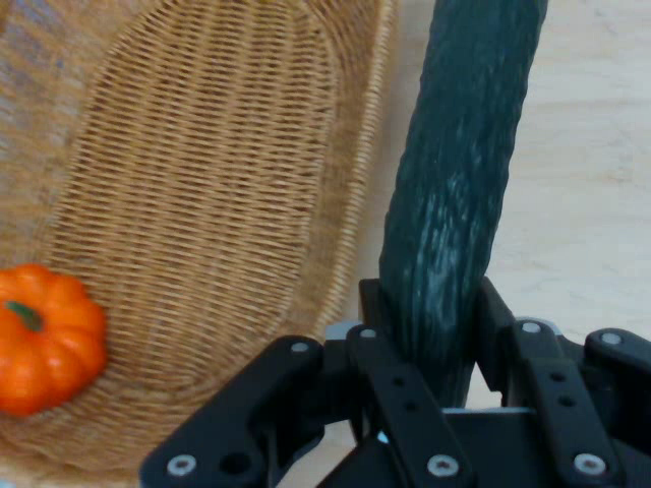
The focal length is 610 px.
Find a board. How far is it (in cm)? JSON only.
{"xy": [589, 183], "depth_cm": 33.3}
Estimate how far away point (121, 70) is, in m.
0.413
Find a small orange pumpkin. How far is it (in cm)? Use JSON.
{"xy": [46, 334], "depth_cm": 32.9}
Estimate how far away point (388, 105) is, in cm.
37.2
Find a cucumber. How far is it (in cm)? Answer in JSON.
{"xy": [459, 193], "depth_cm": 16.9}
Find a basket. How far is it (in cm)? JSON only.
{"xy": [204, 204], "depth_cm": 37.8}
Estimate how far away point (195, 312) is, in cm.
36.3
